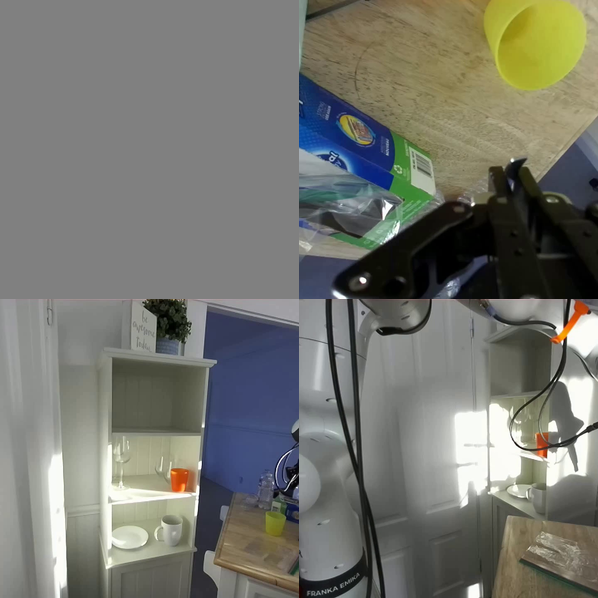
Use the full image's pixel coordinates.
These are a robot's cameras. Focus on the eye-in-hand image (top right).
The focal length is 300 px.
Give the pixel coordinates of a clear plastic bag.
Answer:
[324, 190]

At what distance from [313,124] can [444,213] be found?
20.3 centimetres

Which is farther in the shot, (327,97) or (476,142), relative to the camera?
(476,142)

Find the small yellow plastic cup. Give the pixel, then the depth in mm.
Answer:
[539,46], 275 mm

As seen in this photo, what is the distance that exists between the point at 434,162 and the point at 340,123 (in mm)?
150

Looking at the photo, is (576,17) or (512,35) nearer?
(576,17)

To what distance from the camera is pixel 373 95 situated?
1.111 feet

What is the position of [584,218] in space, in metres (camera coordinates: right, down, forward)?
(0.053, 0.027, 0.117)

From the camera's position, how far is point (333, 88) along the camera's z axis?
327mm

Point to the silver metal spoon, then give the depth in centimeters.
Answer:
[514, 164], 15.9 centimeters

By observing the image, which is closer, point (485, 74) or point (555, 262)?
point (555, 262)

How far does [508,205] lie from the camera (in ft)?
0.400

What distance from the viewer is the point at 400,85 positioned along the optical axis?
0.336m

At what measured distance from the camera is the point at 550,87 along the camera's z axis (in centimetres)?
36.9

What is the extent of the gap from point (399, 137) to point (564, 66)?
203 mm

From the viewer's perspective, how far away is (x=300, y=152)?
10.79 inches

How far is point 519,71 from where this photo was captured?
0.273 metres

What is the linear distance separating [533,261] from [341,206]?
28.3cm

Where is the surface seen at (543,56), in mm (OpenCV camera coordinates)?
(84, -83, 269)

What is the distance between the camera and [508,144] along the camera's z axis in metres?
0.419
